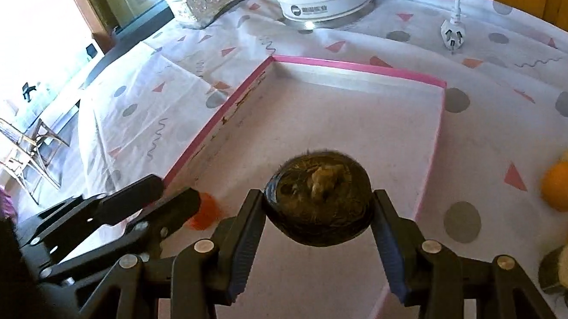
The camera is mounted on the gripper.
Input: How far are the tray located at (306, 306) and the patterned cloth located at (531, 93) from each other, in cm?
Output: Close to 27.5 cm.
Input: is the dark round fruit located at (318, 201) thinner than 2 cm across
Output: no
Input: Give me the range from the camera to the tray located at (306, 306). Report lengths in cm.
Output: About 13.9 cm.
